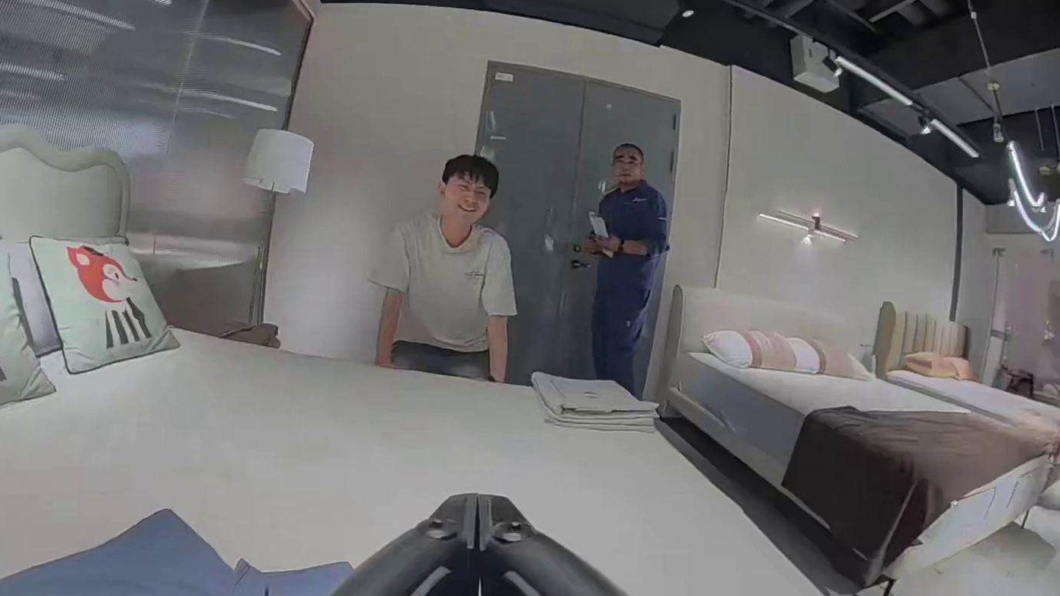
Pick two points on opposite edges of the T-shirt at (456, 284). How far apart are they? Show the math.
True span ≈ 49.5 cm
Edge pixels: (374, 268), (513, 295)
Span in the image = √((513 − 374)² + (295 − 268)²) = 142 px
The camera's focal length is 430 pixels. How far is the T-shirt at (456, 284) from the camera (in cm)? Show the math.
Depth = focal length × true span ÷ span in the image = 430 × 49.5 ÷ 142 = 149.9 cm
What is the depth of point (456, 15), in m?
2.653
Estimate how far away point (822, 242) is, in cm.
289.7
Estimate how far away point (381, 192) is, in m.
2.750
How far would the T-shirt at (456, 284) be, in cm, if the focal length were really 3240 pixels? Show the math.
Depth = focal length × true span ÷ span in the image = 3240 × 49.5 ÷ 142 = 1129.4 cm
